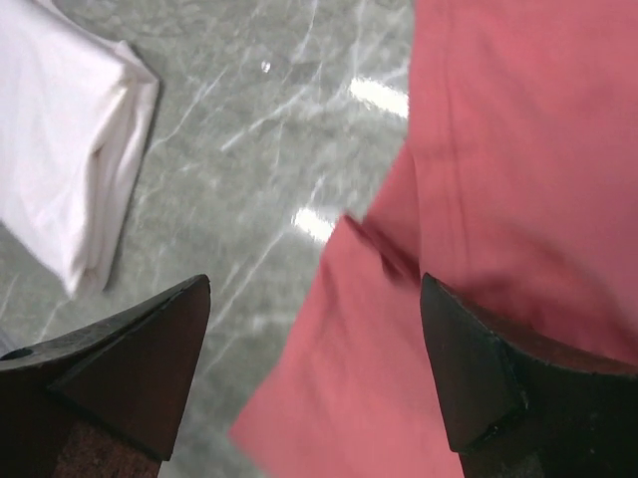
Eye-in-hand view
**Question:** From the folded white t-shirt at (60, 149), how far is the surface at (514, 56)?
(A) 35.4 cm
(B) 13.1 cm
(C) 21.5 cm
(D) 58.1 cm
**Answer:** (A) 35.4 cm

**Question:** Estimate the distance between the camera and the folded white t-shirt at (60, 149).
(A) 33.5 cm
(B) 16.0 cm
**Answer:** (A) 33.5 cm

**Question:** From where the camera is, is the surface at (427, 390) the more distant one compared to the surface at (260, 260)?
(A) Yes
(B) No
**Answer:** (B) No

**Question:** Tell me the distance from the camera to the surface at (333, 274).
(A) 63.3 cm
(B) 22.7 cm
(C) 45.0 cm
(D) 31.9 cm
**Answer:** (B) 22.7 cm

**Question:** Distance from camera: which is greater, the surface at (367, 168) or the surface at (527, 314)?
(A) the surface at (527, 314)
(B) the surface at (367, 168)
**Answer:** (B) the surface at (367, 168)

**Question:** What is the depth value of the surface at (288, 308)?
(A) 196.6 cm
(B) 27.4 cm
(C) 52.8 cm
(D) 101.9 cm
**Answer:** (B) 27.4 cm

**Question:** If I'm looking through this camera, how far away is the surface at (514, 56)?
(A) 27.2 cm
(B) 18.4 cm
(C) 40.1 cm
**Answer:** (B) 18.4 cm

